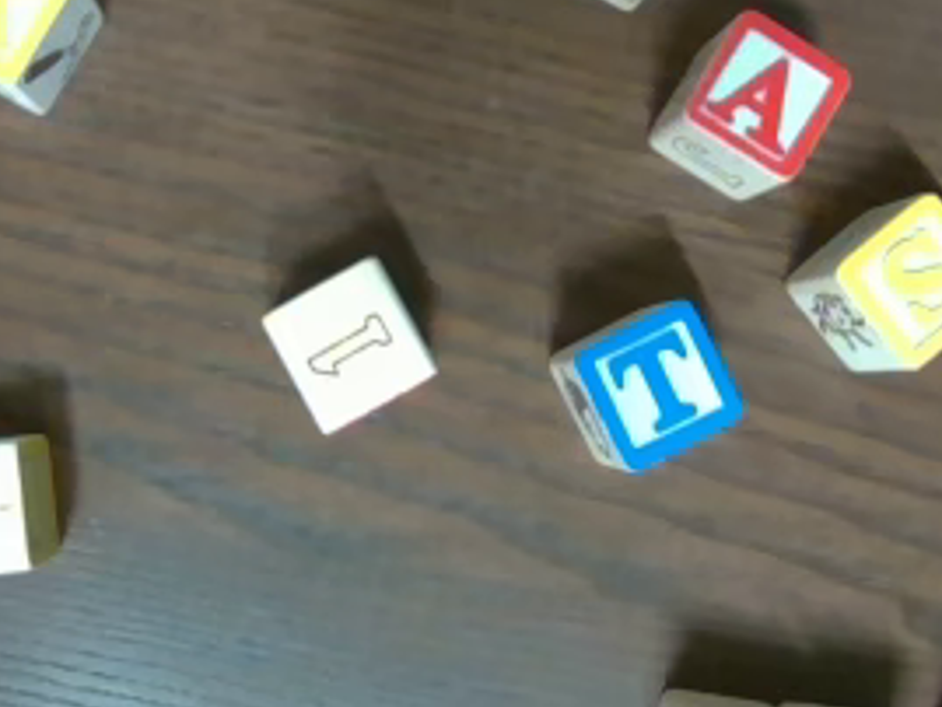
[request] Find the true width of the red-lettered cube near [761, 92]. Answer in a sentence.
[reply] The true width of the red-lettered cube near [761, 92] is 0.032m.
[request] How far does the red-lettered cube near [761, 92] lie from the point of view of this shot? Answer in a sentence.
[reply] The distance from the camera to the red-lettered cube near [761, 92] is 0.255m.
